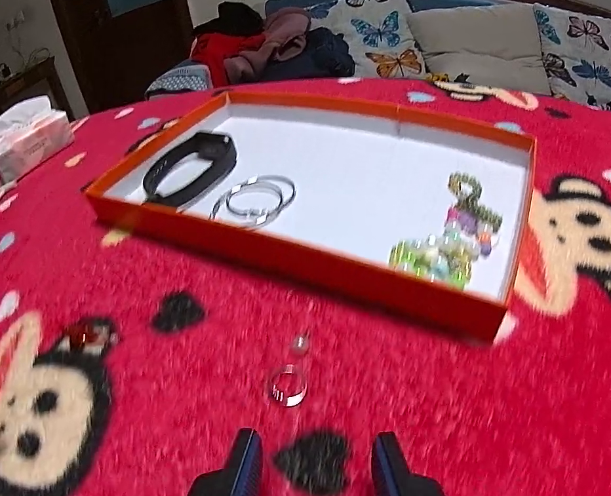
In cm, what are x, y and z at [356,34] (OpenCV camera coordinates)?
(20.5, -93.0, 154.9)

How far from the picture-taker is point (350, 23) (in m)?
1.54

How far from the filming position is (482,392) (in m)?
0.15

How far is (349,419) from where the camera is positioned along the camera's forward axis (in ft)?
0.51

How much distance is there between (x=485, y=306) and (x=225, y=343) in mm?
125

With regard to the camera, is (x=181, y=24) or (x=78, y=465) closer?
(x=78, y=465)

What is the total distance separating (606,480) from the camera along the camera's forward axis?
0.11 meters

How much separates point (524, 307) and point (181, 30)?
2332 millimetres

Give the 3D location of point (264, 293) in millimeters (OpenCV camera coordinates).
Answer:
(-22, 25, 218)

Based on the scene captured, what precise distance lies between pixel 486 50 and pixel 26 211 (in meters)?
1.74

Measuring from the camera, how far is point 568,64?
1.35 metres

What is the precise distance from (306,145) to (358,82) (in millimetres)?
195

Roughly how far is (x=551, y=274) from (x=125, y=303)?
25.2 cm

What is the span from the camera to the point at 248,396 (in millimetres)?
168

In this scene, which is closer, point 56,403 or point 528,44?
point 56,403

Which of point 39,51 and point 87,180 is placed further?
point 39,51

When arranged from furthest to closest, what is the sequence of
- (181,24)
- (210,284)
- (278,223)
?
(181,24)
(278,223)
(210,284)

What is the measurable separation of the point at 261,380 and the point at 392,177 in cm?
17.8

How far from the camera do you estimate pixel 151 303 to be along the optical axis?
22.0cm

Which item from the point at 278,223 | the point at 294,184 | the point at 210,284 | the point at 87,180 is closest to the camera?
the point at 210,284

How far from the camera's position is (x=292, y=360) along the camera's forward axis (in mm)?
182

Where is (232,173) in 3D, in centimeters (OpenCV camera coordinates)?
(-5.8, -6.1, 31.8)

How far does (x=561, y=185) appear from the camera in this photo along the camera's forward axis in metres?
0.27
